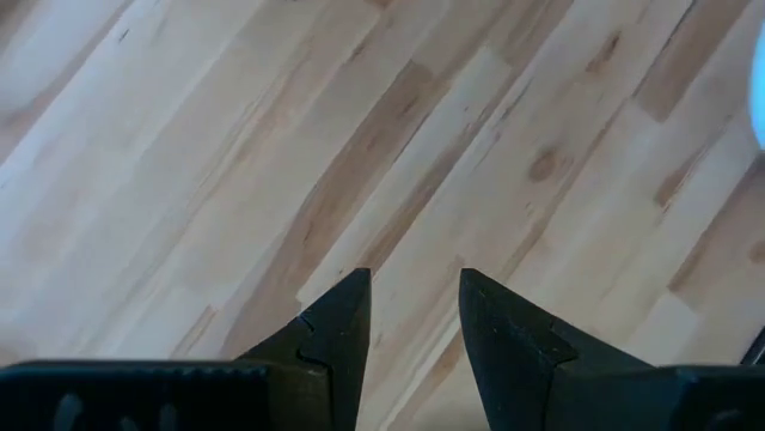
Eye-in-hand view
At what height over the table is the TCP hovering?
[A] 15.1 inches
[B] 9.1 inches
B

